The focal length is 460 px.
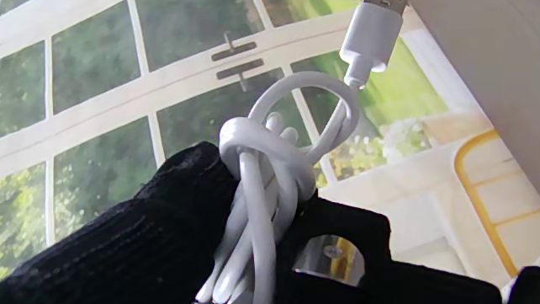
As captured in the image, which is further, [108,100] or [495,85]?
[108,100]

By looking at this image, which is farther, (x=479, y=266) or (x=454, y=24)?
(x=454, y=24)

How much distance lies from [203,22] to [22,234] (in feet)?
1.277

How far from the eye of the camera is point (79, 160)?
0.623 m

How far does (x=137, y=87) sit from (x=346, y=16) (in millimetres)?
316

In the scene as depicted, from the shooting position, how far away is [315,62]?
0.628m

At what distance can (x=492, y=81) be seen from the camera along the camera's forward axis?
0.501 metres

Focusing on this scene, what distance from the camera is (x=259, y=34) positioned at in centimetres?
67.0

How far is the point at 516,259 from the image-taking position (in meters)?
0.473

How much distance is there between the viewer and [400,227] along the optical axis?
1.682ft

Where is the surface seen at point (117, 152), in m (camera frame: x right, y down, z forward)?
(-0.202, 0.002, 0.614)

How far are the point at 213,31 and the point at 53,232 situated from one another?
0.355 metres

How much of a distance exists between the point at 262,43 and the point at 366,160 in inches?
9.16

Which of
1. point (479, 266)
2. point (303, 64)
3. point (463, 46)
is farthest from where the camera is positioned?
point (303, 64)

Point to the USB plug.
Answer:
(378, 14)

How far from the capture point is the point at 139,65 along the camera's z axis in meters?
0.689

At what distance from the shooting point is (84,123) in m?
0.655

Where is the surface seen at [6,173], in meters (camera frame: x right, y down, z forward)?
(-0.367, 0.030, 0.643)

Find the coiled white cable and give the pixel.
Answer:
(264, 186)
